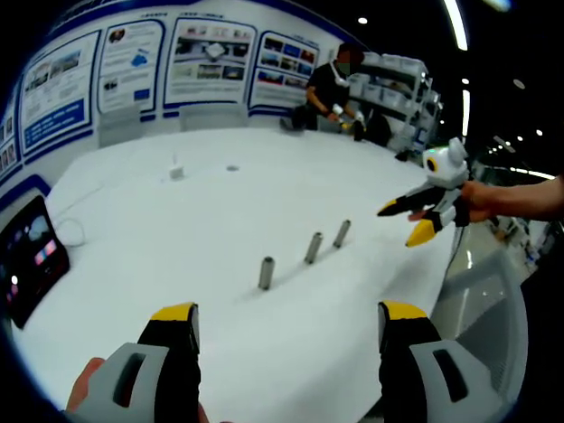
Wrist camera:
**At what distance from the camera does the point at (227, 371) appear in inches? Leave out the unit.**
5.7

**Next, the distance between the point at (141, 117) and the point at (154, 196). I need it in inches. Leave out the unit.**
70.7

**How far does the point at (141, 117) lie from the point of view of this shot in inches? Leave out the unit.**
54.7

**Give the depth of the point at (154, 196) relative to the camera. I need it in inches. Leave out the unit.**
14.5

